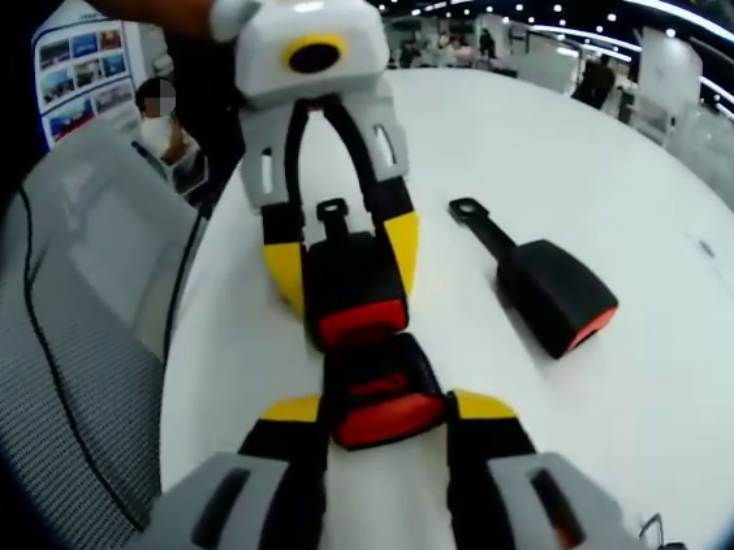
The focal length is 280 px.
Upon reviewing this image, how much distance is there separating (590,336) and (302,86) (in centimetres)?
20.9

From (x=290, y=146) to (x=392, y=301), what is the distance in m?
0.104

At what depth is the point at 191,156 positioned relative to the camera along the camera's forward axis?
1290 millimetres

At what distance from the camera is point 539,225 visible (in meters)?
0.200

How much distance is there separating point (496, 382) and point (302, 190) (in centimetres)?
25.2

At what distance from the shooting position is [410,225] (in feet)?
0.501

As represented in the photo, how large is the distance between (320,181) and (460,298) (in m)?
0.202

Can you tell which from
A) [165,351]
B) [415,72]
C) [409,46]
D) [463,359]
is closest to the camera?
[463,359]

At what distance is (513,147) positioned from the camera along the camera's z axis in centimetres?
31.7

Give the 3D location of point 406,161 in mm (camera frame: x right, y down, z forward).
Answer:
(22, -65, 148)

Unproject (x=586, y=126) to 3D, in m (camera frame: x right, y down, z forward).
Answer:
(0.534, -0.368, 0.439)

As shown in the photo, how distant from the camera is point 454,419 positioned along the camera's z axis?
0.278ft

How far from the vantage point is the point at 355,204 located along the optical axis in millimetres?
243

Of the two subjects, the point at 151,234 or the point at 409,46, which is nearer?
the point at 151,234

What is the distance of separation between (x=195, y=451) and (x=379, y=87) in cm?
23.2

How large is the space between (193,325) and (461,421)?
18.3 centimetres

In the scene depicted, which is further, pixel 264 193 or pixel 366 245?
pixel 366 245

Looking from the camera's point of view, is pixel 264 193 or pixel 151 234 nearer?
pixel 264 193

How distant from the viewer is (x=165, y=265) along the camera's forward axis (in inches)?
8.22

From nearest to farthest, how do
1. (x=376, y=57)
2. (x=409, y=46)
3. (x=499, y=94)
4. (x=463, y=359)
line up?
(x=376, y=57), (x=463, y=359), (x=499, y=94), (x=409, y=46)

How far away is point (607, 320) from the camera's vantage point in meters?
0.111

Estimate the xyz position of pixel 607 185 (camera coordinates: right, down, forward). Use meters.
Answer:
(0.315, -0.120, 0.245)

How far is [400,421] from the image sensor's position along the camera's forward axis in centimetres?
9.9
